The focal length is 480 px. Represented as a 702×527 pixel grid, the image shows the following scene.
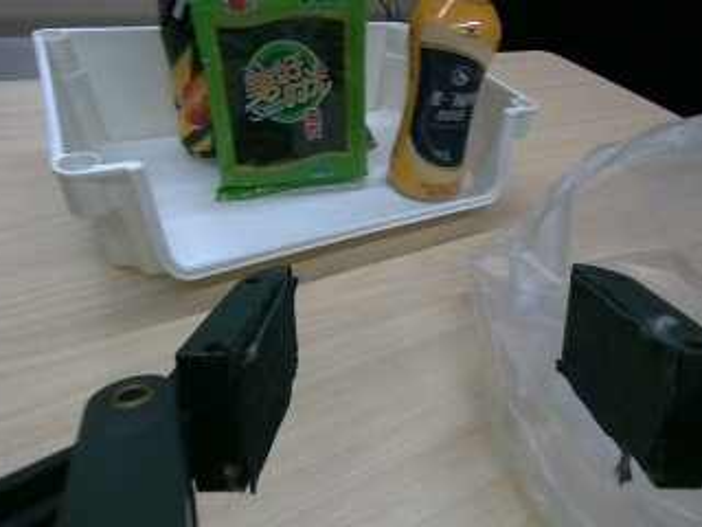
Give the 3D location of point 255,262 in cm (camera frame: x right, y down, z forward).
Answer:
(-5.2, -0.1, 27.0)

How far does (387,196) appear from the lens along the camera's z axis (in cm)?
36.5

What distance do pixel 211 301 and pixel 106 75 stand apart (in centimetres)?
20.9

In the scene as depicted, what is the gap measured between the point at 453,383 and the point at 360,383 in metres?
0.048

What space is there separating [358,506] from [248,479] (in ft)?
0.454

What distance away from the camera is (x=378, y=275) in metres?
0.301

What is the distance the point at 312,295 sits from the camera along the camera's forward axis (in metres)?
0.284

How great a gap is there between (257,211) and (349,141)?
3.27 inches

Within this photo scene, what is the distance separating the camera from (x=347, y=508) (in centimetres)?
19.5

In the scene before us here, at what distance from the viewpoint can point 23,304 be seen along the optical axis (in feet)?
0.864

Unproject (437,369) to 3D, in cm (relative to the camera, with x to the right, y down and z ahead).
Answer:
(4.6, 5.6, 24.9)

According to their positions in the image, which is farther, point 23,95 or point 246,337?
point 23,95

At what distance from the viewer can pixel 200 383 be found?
71 mm

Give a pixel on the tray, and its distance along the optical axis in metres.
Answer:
(202, 236), 0.314 metres

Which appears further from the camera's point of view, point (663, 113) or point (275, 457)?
point (663, 113)

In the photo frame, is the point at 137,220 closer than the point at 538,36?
Yes

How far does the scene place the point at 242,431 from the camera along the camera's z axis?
0.241 ft

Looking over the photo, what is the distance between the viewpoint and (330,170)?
0.353 m
